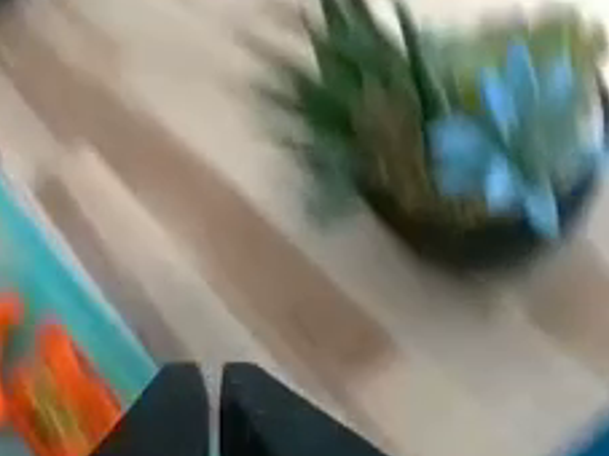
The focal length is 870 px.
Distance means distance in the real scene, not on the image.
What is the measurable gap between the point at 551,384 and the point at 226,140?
0.21m

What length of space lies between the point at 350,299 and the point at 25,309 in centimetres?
16.5

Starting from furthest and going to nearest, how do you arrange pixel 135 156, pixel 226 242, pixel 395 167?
1. pixel 135 156
2. pixel 226 242
3. pixel 395 167

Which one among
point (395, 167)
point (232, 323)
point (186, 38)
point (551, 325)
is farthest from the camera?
point (186, 38)

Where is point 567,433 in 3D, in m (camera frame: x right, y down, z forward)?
(0.094, 0.075, 0.340)

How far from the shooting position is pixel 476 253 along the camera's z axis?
1.191 feet

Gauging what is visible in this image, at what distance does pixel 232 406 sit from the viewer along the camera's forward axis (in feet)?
0.30

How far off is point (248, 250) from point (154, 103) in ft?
0.45

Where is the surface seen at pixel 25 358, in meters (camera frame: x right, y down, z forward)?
(-0.136, 0.064, 0.408)

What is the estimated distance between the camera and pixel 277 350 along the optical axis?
1.275ft

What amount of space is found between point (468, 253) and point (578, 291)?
4.9cm

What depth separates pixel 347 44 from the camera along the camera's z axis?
337mm

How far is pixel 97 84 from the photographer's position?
541mm

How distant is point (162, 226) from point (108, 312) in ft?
0.18

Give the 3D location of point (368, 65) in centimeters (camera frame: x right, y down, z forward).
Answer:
(2.2, -6.0, 33.3)

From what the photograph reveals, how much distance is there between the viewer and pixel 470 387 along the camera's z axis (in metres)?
0.36

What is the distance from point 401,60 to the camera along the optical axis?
337 mm

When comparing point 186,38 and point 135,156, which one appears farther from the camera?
point 186,38

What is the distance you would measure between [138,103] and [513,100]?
270 millimetres

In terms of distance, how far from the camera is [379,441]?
35.3cm

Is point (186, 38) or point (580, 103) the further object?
point (186, 38)

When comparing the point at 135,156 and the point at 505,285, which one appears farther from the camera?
the point at 135,156

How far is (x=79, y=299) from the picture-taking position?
43.2cm
